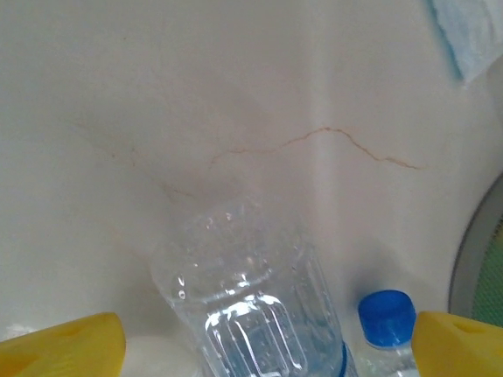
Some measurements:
**Question:** Can I get the width of the blue cap at (387, 311) in centimetres? Reply in plain English.
**Answer:** The width across the blue cap at (387, 311) works out to 2.8 centimeters.

